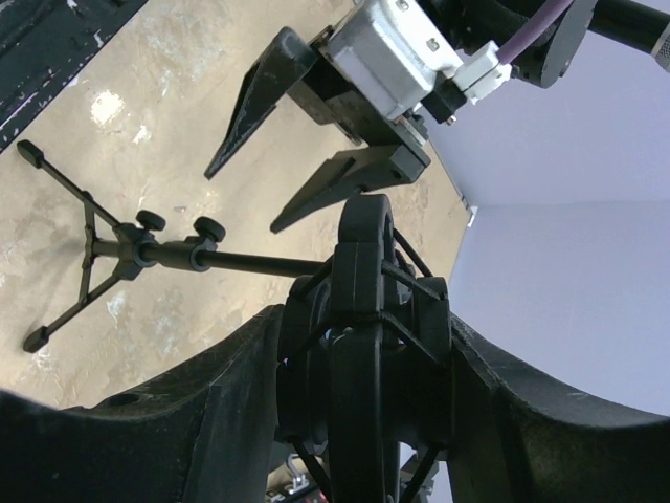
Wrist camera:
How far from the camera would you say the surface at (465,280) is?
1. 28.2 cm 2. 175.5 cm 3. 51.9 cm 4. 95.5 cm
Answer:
4
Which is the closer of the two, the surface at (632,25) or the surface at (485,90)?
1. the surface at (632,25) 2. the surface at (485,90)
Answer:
2
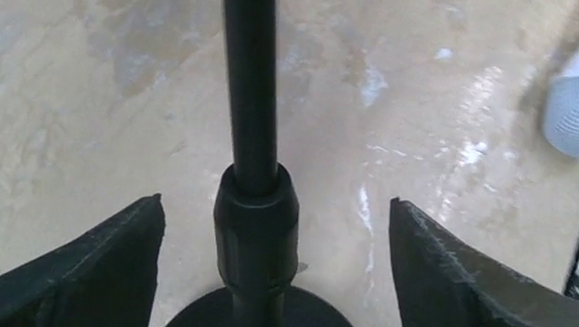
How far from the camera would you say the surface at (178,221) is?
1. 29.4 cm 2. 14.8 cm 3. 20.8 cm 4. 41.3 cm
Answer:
1
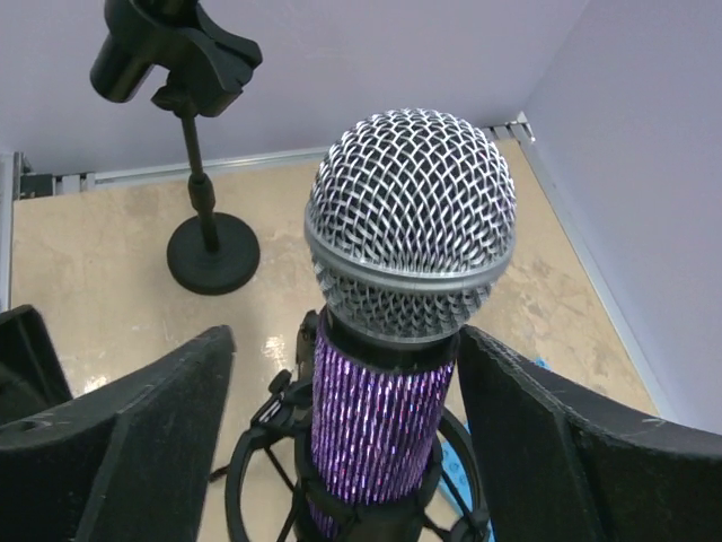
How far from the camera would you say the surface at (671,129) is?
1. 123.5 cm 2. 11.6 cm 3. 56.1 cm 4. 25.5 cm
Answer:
3
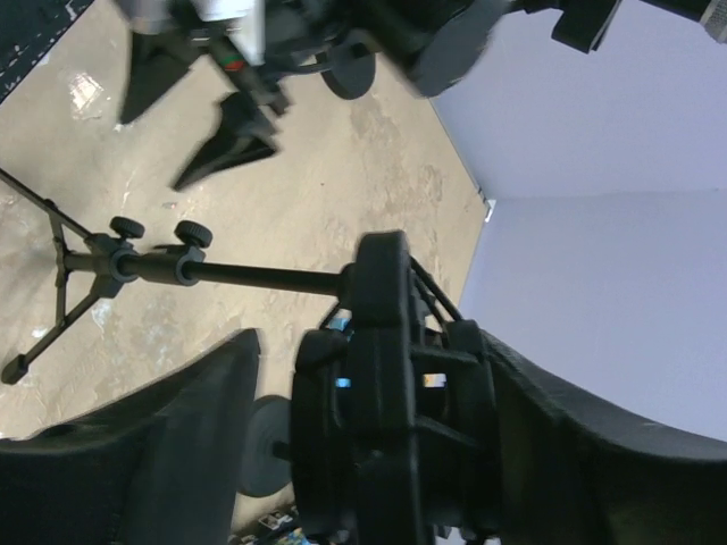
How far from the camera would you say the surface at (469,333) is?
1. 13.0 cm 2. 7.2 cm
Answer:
1
